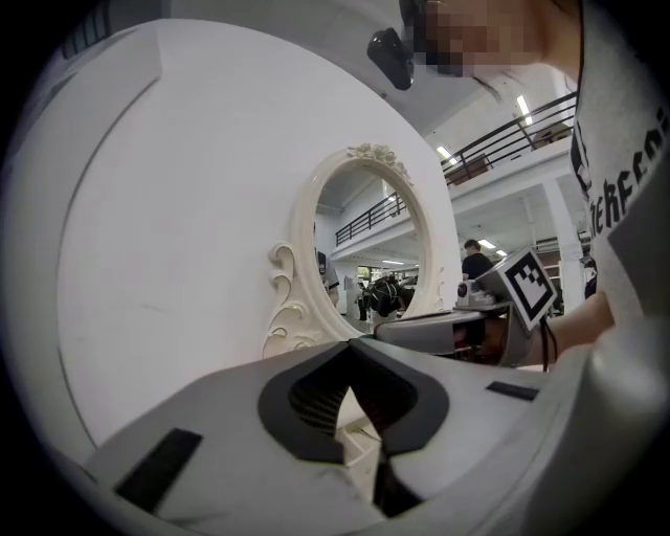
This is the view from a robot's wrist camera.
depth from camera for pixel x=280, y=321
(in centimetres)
~31.2 cm

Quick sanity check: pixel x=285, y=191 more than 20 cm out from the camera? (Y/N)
Y

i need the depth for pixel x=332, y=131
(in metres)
~0.450 m

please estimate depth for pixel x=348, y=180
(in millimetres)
~445 mm

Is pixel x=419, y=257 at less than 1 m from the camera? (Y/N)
Y

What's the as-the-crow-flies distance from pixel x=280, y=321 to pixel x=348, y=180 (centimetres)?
~42.9 cm

